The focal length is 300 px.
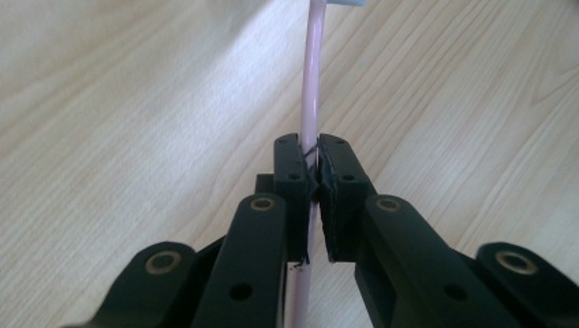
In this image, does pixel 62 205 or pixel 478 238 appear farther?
pixel 478 238

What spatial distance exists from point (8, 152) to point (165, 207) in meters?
0.082

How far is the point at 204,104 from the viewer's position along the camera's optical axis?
6.52 inches

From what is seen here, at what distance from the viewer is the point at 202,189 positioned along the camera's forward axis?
0.163 m

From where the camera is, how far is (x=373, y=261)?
7.6 centimetres

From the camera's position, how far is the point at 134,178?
15.8cm

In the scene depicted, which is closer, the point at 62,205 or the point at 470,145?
the point at 62,205

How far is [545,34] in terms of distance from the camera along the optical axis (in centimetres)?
20.2

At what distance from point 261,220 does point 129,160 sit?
119 mm

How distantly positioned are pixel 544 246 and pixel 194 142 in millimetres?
232

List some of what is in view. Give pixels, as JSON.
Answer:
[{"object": "pink toothbrush handle", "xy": [312, 89]}]

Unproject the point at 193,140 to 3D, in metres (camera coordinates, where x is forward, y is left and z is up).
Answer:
(0.164, 0.053, 0.013)

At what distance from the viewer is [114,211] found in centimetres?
15.6

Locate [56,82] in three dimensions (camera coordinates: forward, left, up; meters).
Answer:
(0.155, 0.123, 0.043)

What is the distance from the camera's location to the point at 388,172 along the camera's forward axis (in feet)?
0.592

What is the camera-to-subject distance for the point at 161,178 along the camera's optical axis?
0.527ft

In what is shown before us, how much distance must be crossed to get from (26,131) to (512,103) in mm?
288

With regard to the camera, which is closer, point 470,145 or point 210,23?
point 210,23
